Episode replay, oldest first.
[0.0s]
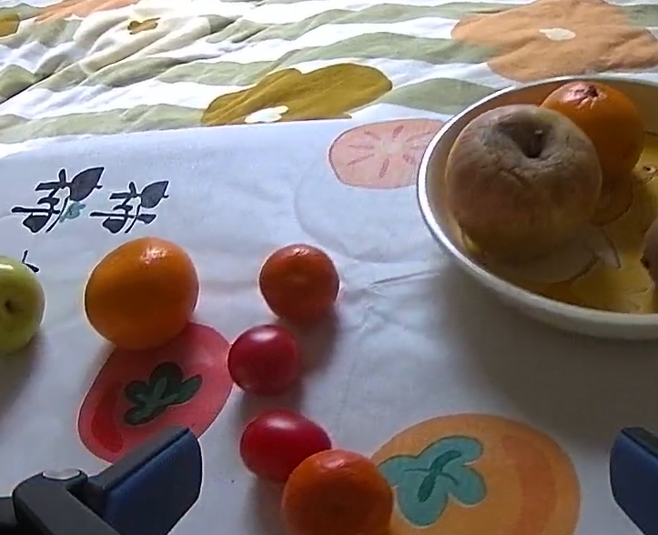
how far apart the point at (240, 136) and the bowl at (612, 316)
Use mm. 297 mm
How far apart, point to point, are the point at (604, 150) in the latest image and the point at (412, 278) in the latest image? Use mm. 118 mm
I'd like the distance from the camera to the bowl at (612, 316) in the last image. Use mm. 246 mm
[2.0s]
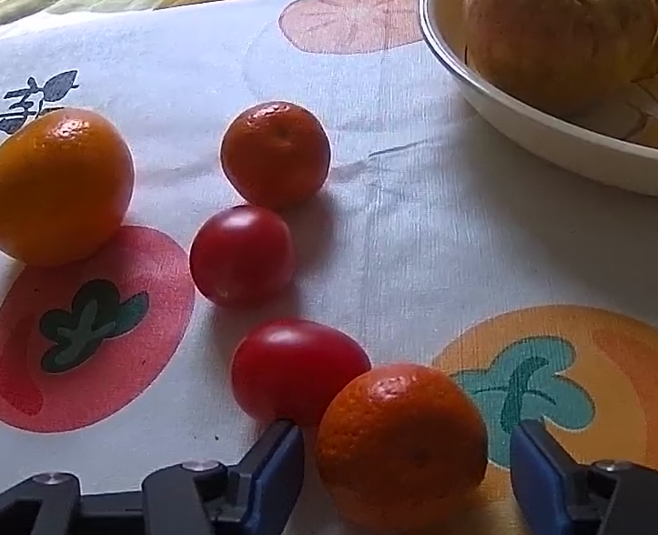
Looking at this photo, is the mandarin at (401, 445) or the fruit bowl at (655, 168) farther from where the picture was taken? the fruit bowl
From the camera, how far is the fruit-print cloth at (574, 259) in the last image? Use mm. 205 mm
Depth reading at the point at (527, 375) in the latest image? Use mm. 180 mm
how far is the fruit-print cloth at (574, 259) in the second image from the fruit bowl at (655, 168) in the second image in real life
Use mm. 39 mm
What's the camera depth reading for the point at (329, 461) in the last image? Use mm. 144 mm
